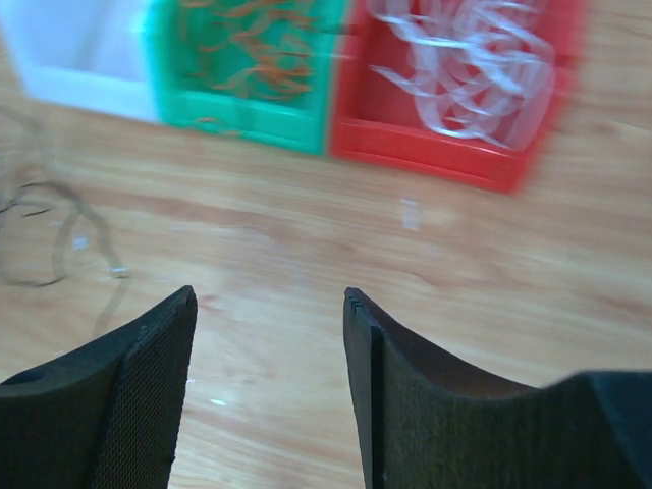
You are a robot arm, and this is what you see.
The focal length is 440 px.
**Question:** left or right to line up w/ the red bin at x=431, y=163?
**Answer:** right

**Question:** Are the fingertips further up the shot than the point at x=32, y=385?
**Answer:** yes

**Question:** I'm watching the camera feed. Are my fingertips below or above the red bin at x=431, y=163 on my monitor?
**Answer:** below

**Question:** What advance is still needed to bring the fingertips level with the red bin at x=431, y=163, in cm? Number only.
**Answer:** 12.9

